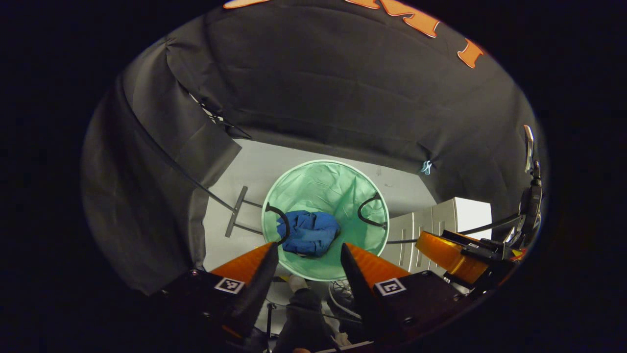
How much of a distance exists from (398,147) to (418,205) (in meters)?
0.529

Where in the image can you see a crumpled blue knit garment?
[309, 233]

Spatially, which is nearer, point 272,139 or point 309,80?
point 309,80

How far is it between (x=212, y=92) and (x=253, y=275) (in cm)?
87.1

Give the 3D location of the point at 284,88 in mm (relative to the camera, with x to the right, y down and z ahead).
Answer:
(-122, -436, 560)

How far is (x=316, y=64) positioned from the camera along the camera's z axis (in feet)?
1.449

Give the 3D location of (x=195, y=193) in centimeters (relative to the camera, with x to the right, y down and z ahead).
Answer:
(-72.9, 11.0, 76.5)

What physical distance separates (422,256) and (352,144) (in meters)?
0.778

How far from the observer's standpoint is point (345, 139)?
87.4 cm

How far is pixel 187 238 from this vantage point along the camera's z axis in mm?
607

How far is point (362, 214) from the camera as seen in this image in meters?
0.495

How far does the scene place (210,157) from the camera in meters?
0.791

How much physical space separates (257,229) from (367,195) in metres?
0.626

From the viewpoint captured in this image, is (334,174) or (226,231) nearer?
(334,174)

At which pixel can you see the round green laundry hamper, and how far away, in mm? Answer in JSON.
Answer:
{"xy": [323, 176], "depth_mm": 564}

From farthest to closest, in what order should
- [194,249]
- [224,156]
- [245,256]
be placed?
1. [224,156]
2. [194,249]
3. [245,256]

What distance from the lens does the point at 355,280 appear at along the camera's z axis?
0.290 feet

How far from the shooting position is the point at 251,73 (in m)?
0.471

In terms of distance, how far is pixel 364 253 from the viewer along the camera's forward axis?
0.398ft
